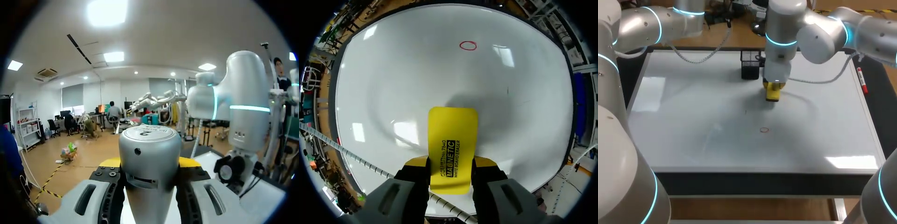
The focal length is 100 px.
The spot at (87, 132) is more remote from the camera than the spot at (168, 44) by 97 centimeters.
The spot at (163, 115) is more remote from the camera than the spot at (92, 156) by 280 centimeters.
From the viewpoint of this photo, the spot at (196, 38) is 167 centimeters away.
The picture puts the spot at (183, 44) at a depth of 200 centimeters.
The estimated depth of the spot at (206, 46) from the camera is 191 centimeters.
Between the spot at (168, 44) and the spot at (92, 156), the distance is 337 centimeters.
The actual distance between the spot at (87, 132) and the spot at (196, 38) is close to 445 centimeters.
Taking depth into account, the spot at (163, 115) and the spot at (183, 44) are 328 centimeters apart.
